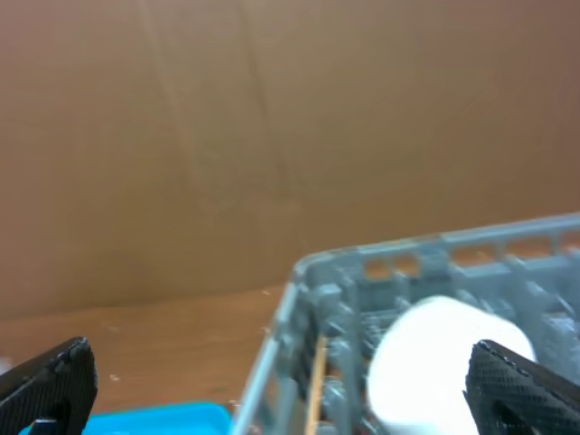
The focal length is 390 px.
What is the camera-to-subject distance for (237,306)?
0.626m

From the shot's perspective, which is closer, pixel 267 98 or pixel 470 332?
pixel 470 332

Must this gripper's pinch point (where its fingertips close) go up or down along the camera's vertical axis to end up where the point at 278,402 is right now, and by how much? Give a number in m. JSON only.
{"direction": "down", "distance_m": 0.111}

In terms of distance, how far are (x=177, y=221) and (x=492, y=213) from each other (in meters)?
0.499

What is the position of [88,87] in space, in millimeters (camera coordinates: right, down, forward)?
(-330, -213, 631)

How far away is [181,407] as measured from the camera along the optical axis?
0.405 m

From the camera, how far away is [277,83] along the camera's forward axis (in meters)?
0.569

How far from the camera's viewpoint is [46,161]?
69.3 cm

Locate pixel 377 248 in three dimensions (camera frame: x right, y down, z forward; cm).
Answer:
(10.0, 3.5, 45.2)

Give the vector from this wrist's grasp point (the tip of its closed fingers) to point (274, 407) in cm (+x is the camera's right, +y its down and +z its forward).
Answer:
(-0.9, 11.2, 20.6)

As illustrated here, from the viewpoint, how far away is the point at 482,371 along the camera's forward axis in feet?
0.294

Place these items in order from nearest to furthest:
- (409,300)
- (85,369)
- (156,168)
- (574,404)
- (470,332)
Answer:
(574,404) → (85,369) → (470,332) → (409,300) → (156,168)

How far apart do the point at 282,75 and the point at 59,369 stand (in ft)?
1.773

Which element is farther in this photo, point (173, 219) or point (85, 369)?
point (173, 219)

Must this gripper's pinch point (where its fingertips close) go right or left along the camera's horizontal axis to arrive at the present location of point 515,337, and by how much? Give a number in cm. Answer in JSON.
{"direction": "right", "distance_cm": 14.6}

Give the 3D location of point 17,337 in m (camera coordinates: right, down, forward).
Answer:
(-0.522, 0.230, 0.732)

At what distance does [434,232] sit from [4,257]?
836 millimetres

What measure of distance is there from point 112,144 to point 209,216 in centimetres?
20.5

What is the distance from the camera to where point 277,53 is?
1.826 ft

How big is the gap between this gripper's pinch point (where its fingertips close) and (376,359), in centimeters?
22.9

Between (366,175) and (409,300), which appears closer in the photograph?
(409,300)

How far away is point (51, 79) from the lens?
640mm

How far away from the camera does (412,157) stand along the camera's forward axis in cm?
56.4

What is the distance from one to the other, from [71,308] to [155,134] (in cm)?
42.9

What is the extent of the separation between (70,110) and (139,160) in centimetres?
14.5

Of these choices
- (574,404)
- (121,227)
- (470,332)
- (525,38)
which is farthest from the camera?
(121,227)

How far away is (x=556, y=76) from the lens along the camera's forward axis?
498 millimetres
